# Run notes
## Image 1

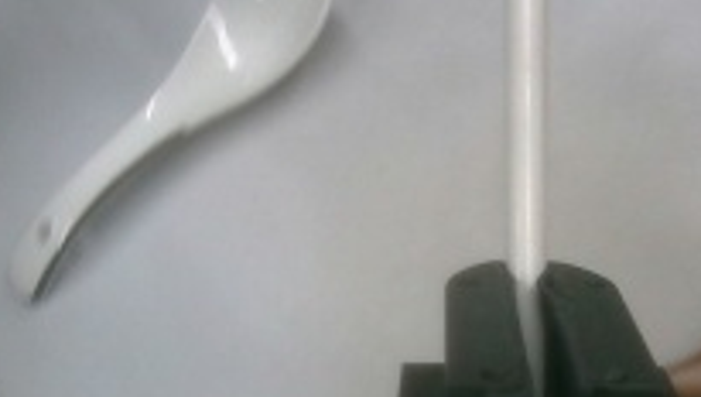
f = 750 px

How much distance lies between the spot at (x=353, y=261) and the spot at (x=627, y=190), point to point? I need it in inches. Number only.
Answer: 2.9
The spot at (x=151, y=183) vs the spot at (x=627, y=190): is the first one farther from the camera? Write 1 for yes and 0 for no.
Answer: 1
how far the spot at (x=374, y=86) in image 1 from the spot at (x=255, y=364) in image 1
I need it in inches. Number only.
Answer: 3.4
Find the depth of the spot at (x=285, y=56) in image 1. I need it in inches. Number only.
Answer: 8.9
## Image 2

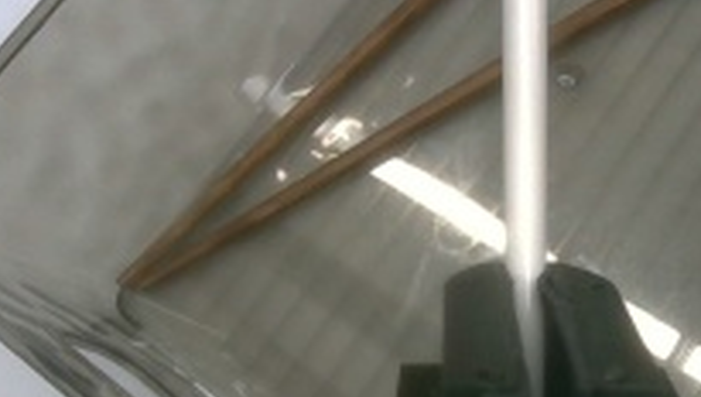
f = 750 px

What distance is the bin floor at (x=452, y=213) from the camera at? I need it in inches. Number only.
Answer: 8.0
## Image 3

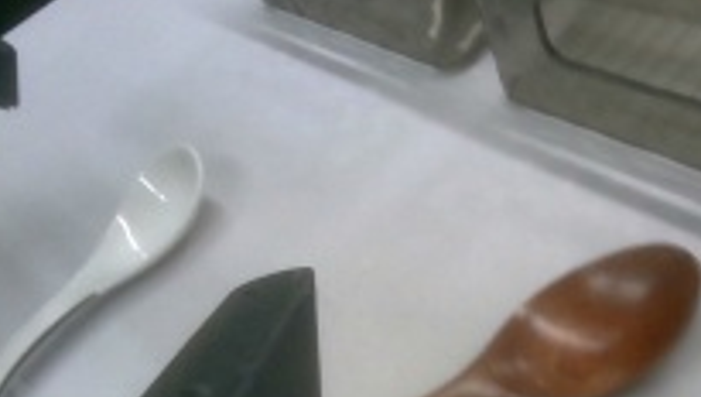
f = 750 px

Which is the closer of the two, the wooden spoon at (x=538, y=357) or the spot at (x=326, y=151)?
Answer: wooden spoon at (x=538, y=357)
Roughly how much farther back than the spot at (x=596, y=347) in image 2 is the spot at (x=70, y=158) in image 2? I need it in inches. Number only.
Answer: 4.6
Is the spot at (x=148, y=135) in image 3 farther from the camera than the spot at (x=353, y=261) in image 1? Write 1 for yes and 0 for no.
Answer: 1
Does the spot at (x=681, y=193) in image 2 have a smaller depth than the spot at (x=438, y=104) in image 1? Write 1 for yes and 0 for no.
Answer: 1
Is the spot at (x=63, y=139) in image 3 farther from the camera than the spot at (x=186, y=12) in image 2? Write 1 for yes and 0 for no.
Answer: 1
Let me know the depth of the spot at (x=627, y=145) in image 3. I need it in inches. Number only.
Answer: 10.1
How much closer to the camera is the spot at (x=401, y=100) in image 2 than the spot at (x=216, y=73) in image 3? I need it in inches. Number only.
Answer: 6.6
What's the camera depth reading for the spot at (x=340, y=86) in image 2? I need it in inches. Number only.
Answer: 8.9
